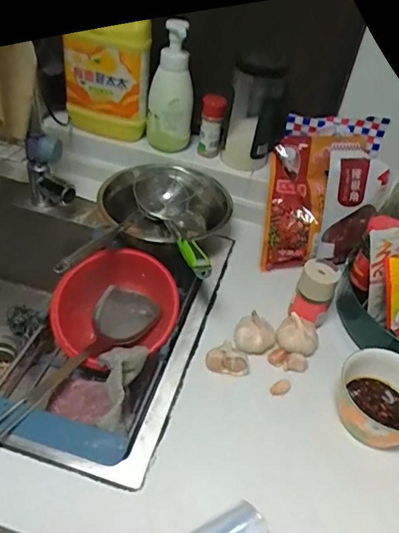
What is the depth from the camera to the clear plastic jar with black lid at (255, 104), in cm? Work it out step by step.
Edge pixels: (264, 52), (246, 171)
True size parallel to the image plane: about 20.1 cm
Size in pixels = sqrt((264 - 246)^2 + (171 - 52)^2) = 120 px
Focal length: about 470 px
Depth = focal length * true size / size in pixels = 470 * 20.1 / 120 = 78.7 cm
